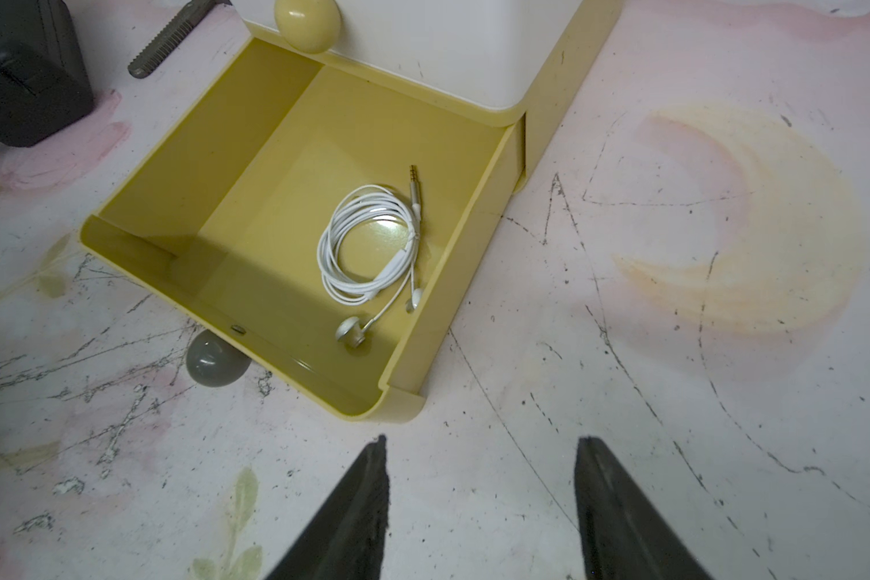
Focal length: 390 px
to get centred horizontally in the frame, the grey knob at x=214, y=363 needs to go right.
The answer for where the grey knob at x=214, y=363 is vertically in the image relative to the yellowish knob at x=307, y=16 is down.
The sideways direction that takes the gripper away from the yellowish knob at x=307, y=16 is right.
